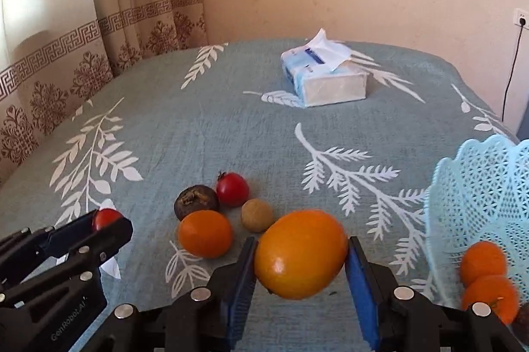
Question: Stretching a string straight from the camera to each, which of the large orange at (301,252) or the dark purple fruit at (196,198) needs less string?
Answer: the large orange

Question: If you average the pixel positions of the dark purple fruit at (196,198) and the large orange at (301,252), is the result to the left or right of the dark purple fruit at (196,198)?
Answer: right

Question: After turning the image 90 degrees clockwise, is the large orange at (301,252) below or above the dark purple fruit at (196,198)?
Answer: below

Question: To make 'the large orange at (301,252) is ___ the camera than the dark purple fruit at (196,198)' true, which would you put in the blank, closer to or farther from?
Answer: closer to

